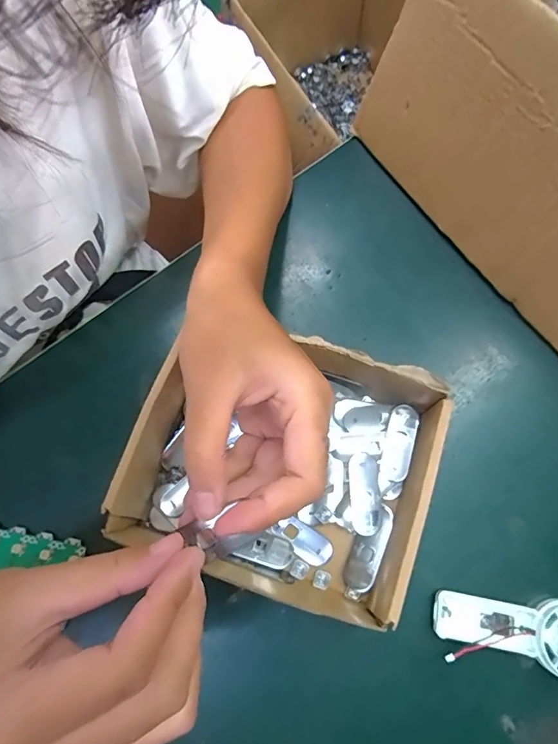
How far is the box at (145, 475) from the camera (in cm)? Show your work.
Edge pixels: (135, 422), (429, 508)
Real span ≈ 18.6 cm
Span in the image = √((429 - 135)² + (508 - 422)²) = 306 px
Focal length ≈ 450 px
Depth = focal length × real span / span in the image = 450 × 18.6 / 306 = 27.4 cm
